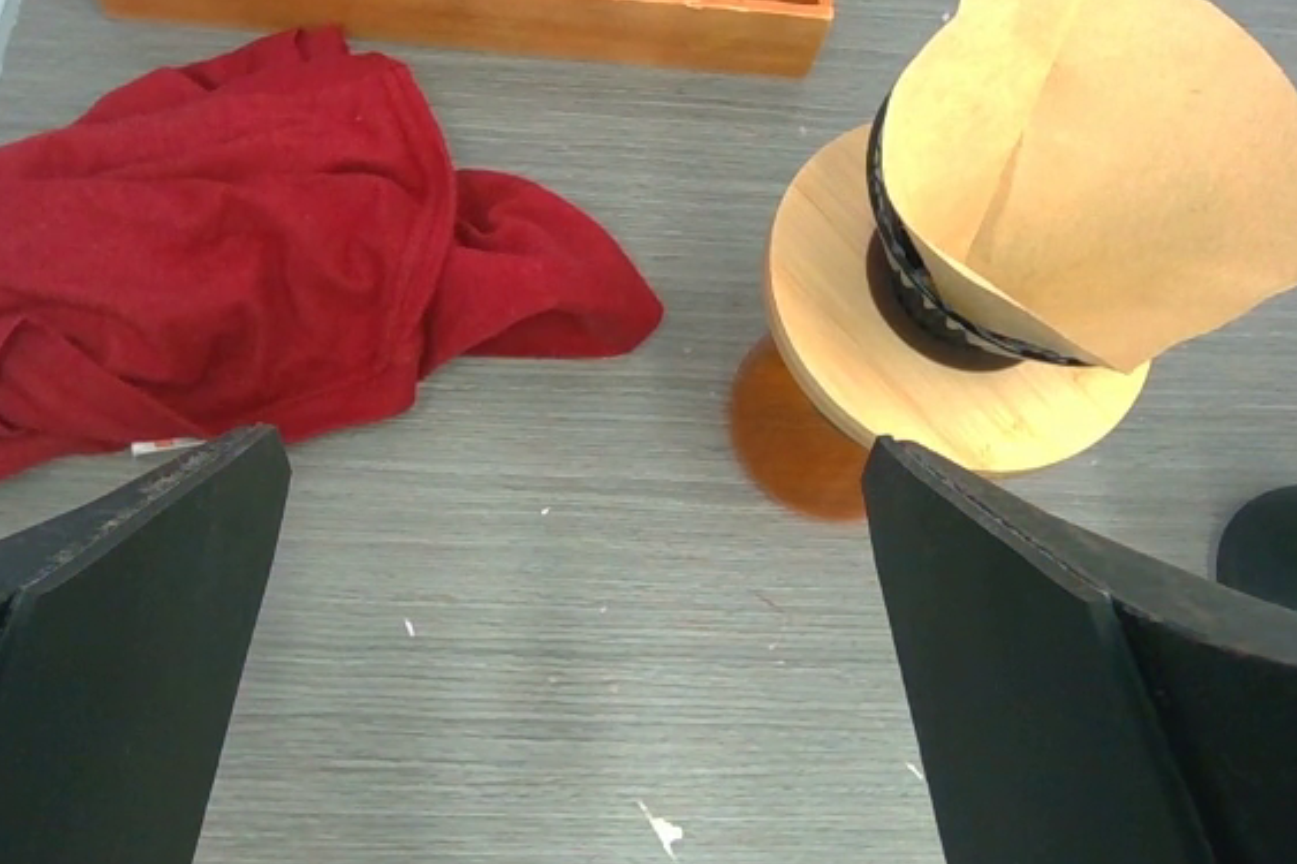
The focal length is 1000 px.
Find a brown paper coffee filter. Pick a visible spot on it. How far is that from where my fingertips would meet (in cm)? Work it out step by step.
Where the fingertips would meet: at (568, 458), depth ≈ 14.9 cm
Brown paper coffee filter: at (1104, 148), depth ≈ 27.0 cm
Ahead = object depth - fingertip depth = 27.0 - 14.9 = 12.1 cm
Right of the fingertips ≈ 14.4 cm
Down from the fingertips ≈ -7.0 cm
Straight-line distance = √(ahead² + right² + down²) = √(12.1² + 14.4² + (-7.0)²) = 20.1 cm
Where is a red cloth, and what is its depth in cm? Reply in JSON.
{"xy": [215, 261], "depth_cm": 38.4}
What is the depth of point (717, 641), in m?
0.39
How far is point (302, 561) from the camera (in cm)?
39.1
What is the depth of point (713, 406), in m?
0.43
